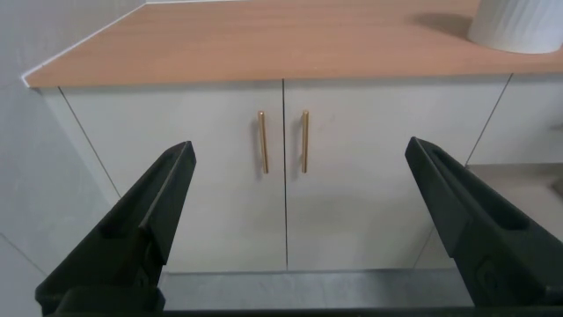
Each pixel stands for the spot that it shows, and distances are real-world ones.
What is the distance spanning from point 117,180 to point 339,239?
615 millimetres

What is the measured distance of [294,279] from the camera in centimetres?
101.1

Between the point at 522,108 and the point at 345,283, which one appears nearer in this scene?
the point at 522,108

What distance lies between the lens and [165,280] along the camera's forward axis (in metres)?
1.004

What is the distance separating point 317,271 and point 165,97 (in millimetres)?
799

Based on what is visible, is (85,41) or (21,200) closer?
(21,200)

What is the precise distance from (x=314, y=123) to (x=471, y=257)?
1.630 feet

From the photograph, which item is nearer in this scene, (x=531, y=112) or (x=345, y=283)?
(x=531, y=112)

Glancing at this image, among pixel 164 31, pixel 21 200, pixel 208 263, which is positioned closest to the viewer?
pixel 21 200

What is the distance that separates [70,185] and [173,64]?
33.9cm

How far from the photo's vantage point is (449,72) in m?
0.495

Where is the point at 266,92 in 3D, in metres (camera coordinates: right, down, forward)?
(-0.027, -0.130, 0.518)

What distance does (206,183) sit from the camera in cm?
67.3

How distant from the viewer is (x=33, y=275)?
0.498 m

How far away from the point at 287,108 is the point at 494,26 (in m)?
0.416

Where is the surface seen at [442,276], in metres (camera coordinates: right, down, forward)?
(0.583, 0.407, 1.012)

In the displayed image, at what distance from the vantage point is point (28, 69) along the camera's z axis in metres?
0.494

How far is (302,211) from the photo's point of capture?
0.752 meters

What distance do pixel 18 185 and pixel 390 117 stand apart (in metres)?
0.682

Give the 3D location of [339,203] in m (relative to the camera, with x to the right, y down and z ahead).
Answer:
(0.153, 0.104, 0.734)

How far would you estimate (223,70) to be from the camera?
48.9 cm

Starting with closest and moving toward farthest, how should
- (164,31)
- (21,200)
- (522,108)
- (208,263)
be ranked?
(21,200), (522,108), (164,31), (208,263)

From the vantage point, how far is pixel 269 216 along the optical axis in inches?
29.91
